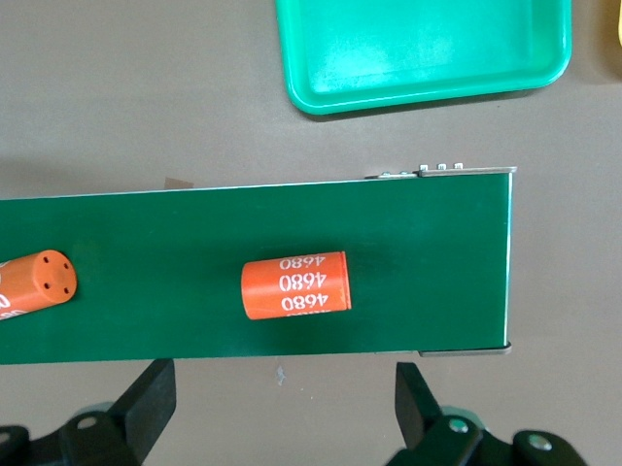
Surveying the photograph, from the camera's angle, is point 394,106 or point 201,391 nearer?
point 394,106

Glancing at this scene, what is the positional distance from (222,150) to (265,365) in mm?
232

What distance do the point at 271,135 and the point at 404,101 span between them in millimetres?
130

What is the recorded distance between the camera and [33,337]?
1.094ft

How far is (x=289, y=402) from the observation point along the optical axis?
0.414 meters

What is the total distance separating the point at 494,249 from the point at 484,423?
0.735 ft

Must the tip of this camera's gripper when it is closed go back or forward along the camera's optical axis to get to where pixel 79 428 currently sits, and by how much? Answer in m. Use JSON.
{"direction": "back", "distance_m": 0.061}

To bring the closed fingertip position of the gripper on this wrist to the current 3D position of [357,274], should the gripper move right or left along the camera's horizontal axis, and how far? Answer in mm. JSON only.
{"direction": "right", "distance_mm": 47}

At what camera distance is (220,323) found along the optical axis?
0.326m

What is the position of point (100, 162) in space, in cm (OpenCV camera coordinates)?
(-21.7, -7.3, 38.0)

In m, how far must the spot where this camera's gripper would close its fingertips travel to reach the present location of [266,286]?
0.109

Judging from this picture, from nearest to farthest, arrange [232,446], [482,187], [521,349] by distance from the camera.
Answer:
[482,187] < [521,349] < [232,446]

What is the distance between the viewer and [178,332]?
1.077 feet

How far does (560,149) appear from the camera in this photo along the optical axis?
36.3 centimetres

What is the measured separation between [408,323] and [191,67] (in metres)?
0.314

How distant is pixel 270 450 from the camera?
0.425 metres

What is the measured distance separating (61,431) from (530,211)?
0.401 meters

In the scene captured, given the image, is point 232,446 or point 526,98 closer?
point 526,98

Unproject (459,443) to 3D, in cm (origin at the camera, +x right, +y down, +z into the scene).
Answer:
(3.8, 5.5, 9.8)

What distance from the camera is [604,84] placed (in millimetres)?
352

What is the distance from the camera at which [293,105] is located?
365 mm

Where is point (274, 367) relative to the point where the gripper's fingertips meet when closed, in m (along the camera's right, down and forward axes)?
(-0.031, 0.085, 0.244)

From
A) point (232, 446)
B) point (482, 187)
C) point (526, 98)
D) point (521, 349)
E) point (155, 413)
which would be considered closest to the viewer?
point (155, 413)

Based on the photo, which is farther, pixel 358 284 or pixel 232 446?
pixel 232 446

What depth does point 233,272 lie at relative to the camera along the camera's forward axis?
1.045 ft

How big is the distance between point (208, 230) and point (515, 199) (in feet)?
0.970

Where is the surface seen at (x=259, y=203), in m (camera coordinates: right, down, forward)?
(-0.044, -0.026, 0.309)
